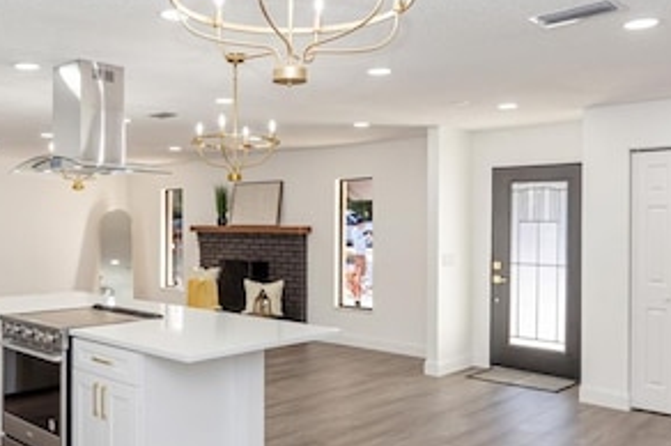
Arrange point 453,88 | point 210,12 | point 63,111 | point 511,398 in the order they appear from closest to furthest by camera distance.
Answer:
point 210,12 → point 63,111 → point 453,88 → point 511,398

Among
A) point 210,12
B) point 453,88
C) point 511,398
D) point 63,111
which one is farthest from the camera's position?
point 511,398

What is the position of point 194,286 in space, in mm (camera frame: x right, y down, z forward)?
(-1745, 776, 8649)

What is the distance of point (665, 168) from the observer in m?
5.80

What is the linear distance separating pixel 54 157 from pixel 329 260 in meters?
5.05

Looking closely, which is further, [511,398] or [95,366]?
[511,398]

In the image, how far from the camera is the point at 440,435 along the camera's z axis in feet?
16.6

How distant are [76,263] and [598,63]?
8.92m

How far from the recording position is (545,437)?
5.08m

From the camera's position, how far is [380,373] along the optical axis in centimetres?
716

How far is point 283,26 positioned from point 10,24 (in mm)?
1312

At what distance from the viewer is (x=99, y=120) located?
168 inches

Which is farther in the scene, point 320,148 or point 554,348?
point 320,148

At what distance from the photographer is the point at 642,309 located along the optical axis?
589 cm

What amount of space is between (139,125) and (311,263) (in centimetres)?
307

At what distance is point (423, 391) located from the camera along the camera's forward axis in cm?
641

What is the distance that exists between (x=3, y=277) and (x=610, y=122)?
8.32 meters

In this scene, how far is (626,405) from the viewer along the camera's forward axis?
5.91m

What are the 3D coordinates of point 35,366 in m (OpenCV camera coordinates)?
(-1.76, 0.84, 4.02)

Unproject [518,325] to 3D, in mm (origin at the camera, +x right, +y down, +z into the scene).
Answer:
(1780, 1028, 7360)

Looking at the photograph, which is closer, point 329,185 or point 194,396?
point 194,396

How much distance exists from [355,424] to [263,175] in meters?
4.89

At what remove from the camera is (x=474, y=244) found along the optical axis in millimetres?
7652
